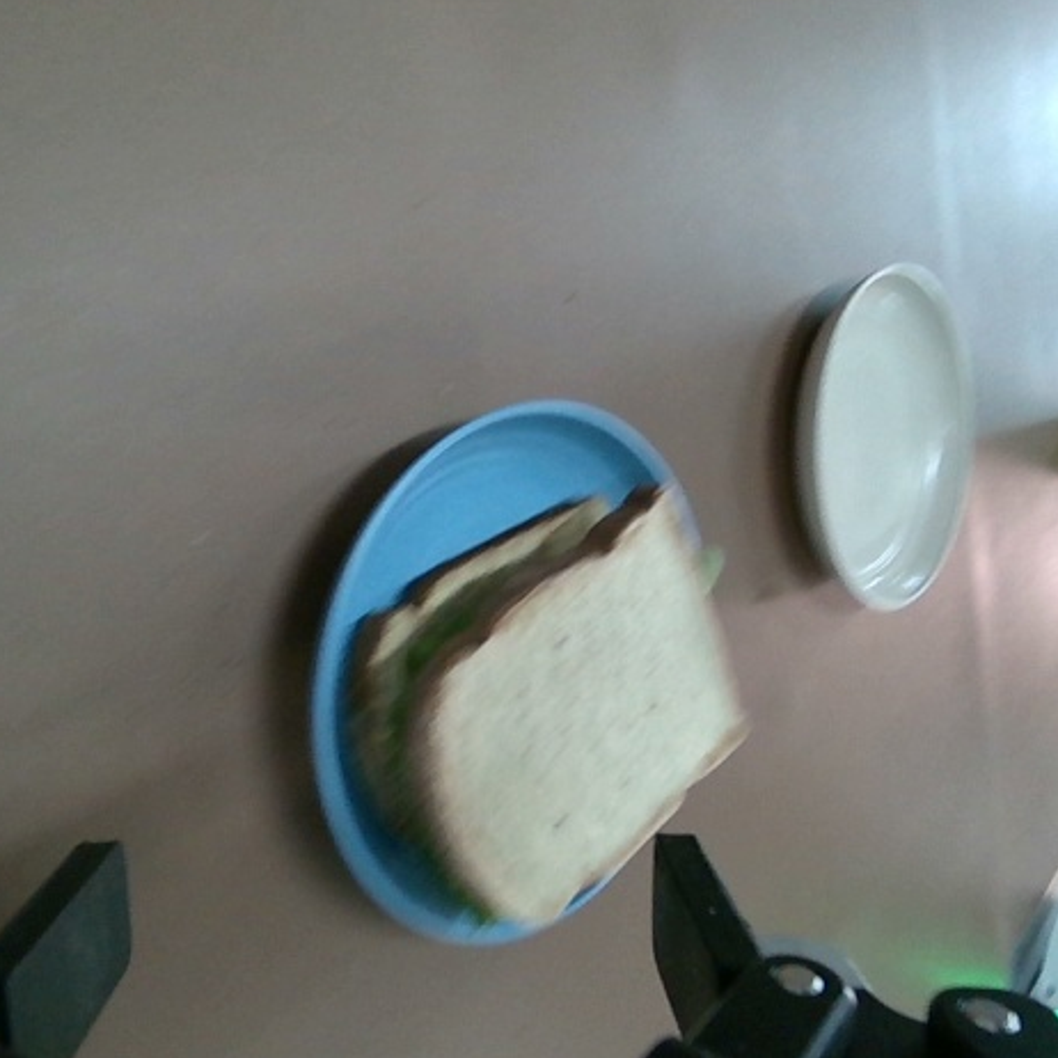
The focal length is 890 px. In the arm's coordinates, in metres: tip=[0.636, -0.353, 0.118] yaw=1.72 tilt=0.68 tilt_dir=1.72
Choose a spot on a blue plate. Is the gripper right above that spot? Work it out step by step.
Blue plate: pixel (399, 559)
Where the gripper would land: (147, 709)
Offset right in the picture ≈ 0.089 m
Offset up in the picture ≈ 0.036 m
Picture right, in the arm's axes = (cos(yaw), sin(yaw)) = (cos(1.72), sin(1.72)) = (-0.149, 0.989)
Picture up, in the arm's axes = (-sin(yaw), cos(yaw)) = (-0.989, -0.149)
Move = offset right · picture right + offset up · picture up = 0.089 · (-0.149, 0.989) + 0.036 · (-0.989, -0.149) = (-0.049, 0.083) m
Goal = tip + move = (0.636, -0.353) + (-0.049, 0.083) = (0.587, -0.270) m
Length of the move = √((-0.049)² + 0.083²) = 0.096 m
Lined up (within 0.02 m)? 0.096 ≥ 0.02, so no
